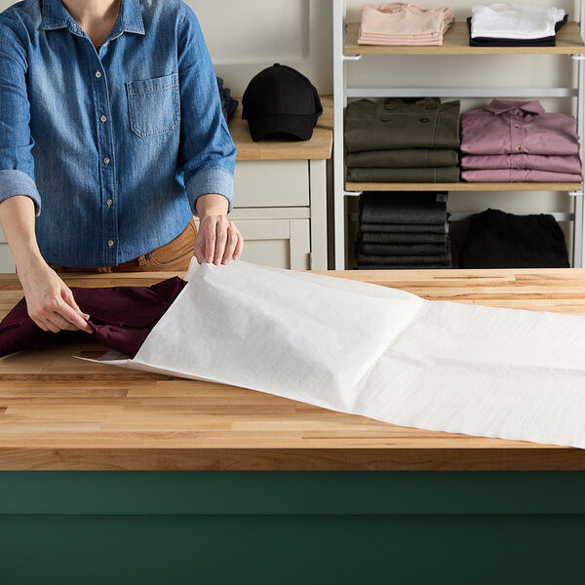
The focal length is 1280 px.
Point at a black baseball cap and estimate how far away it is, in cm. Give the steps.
Pixel: (281, 103)
Endpoints: (243, 97), (322, 111)
Span in the image = sqrt((322 - 243)^2 + (111 - 97)^2) = 80 px
Physical span: about 21.9 cm
Depth = focal length * physical span / span in the image = 1280 * 21.9 / 80 = 350.4 cm
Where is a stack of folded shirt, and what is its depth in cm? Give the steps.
Pixel: (403, 140)
Endpoints: (345, 140), (458, 140)
Span in the image = 458 - 345 = 113 px
Physical span: about 31.7 cm
Depth = focal length * physical span / span in the image = 1280 * 31.7 / 113 = 359.1 cm
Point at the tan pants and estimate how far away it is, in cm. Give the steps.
Pixel: (153, 258)
Endpoints: (56, 270), (192, 247)
Span in the image = sqrt((192 - 56)^2 + (270 - 247)^2) = 138 px
Physical span: about 29.7 cm
Depth = focal length * physical span / span in the image = 1280 * 29.7 / 138 = 275.5 cm
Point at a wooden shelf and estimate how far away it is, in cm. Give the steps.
Pixel: (464, 186)
Endpoints: (345, 186), (581, 186)
Span in the image = 581 - 345 = 236 px
Physical span: about 66.1 cm
Depth = focal length * physical span / span in the image = 1280 * 66.1 / 236 = 358.5 cm
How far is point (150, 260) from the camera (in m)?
2.709
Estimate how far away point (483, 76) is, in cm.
378.2
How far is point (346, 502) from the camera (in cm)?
207.2
